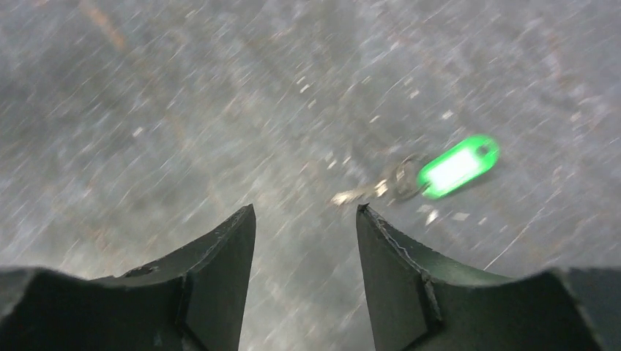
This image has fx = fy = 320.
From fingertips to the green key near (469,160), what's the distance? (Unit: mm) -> 102 mm
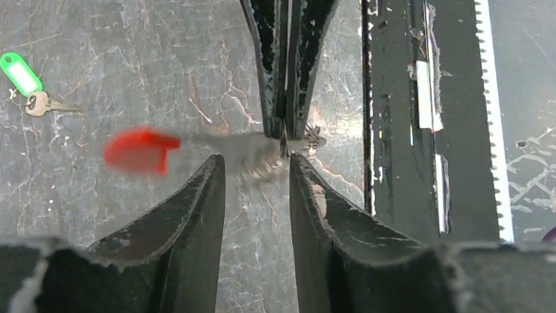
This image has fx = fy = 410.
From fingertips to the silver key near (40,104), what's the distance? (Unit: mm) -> 332 mm
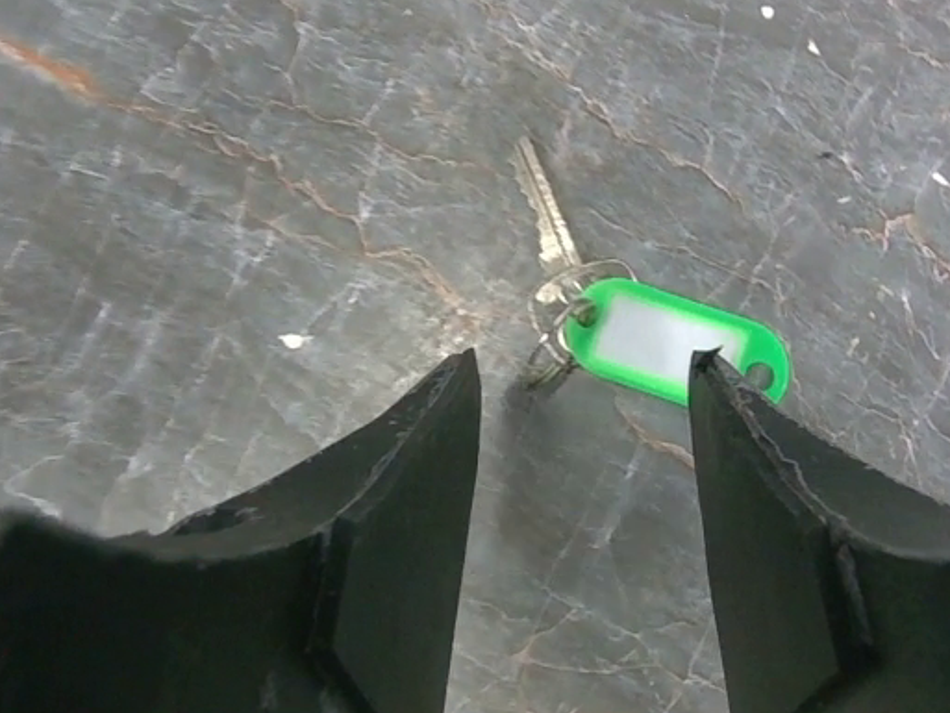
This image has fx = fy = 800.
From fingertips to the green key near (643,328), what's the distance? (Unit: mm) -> 28 mm
